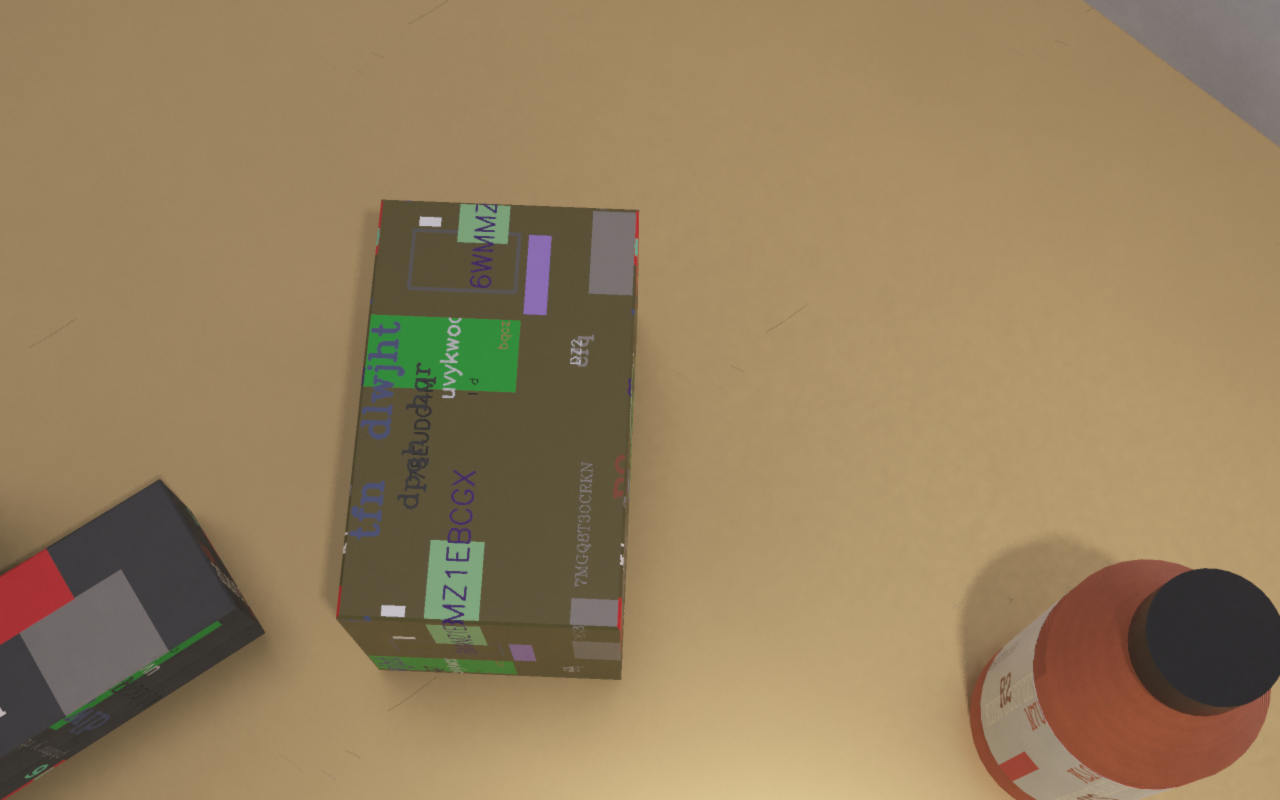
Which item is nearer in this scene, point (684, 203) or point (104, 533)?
point (104, 533)

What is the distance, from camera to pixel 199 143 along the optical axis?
51.3cm

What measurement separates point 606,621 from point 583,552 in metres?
0.019

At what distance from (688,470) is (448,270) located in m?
0.105

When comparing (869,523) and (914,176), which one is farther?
(914,176)

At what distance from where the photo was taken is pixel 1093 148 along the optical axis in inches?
20.28

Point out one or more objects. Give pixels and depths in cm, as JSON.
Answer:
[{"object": "box", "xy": [494, 441], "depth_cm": 40.2}]

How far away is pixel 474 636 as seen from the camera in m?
0.401

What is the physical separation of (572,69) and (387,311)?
0.148 meters

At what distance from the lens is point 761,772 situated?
446 millimetres

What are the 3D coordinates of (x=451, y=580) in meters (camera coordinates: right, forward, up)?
(-0.047, 0.389, -0.045)

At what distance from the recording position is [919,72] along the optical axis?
0.525 meters

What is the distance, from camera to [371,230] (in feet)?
1.650

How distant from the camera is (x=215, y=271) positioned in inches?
19.59

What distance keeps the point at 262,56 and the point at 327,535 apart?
170mm

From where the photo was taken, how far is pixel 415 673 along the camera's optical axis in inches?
17.89

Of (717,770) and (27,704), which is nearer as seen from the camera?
(27,704)

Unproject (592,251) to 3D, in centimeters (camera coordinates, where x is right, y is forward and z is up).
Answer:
(-1.3, 42.0, 4.0)
